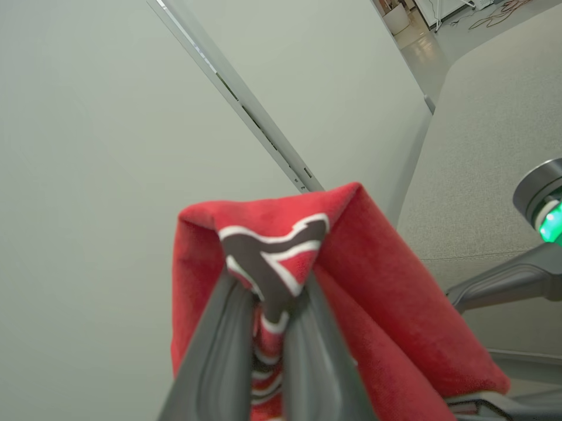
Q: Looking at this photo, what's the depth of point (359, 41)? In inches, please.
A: 43.1 in
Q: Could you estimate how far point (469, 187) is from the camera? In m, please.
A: 0.550 m
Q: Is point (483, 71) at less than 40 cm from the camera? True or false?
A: False
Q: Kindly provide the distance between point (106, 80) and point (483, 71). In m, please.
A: 1.044 m
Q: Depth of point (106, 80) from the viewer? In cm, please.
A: 49.4 cm
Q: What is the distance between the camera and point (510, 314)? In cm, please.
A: 46.6 cm
